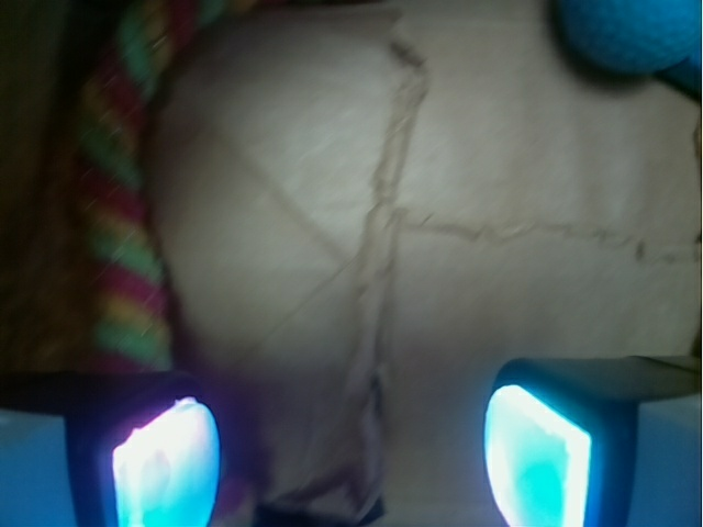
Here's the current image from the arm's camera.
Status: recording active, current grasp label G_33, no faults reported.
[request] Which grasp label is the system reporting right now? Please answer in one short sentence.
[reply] The current grasp label is G_33.
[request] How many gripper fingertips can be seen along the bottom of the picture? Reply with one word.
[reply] Two
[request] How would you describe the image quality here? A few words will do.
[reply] Dim and rather blurry
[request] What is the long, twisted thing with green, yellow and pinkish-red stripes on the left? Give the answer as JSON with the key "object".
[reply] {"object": "rope"}
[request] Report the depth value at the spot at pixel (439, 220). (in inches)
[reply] Looks like 4.1 inches.
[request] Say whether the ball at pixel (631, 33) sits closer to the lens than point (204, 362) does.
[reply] yep
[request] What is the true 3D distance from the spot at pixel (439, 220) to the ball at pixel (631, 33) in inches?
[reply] Around 2.6 inches.
